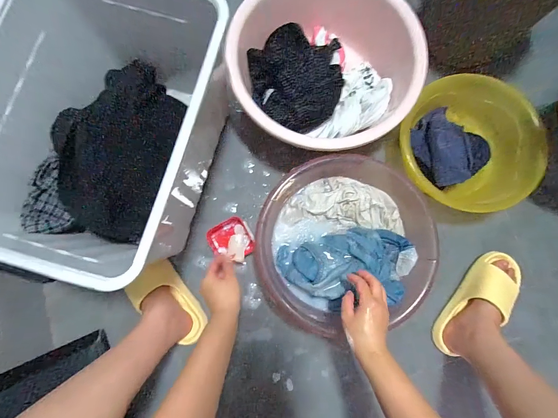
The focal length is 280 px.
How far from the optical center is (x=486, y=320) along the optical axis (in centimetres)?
55.0

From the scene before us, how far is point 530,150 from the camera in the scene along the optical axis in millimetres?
602

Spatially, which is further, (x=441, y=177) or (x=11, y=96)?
(x=441, y=177)

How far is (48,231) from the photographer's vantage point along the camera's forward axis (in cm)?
49.2

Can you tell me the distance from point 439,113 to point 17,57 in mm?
811

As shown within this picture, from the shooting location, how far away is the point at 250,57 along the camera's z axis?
2.020ft

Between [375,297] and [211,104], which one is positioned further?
[211,104]

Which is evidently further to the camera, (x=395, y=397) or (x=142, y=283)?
(x=142, y=283)

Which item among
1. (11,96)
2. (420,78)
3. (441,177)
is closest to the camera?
(11,96)

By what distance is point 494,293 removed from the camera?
1.936 feet

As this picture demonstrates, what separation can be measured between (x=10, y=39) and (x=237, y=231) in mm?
492

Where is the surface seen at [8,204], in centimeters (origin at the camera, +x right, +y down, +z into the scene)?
(-45.1, -0.8, 47.0)

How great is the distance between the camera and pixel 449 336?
23.49 inches

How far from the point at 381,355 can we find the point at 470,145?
50.4cm

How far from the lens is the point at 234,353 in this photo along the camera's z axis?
2.009ft

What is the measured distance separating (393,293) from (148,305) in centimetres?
49.1

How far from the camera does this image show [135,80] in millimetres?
566

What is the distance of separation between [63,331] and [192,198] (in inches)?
15.57

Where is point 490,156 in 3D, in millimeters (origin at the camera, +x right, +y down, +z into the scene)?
(488, -120, 649)

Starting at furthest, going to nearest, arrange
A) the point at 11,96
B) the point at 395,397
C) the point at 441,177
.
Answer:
the point at 441,177, the point at 11,96, the point at 395,397

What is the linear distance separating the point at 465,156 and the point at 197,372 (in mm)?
673

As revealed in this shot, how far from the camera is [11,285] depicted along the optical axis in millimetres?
571

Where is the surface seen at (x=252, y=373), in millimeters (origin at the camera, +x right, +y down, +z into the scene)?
(-58, 357, 611)
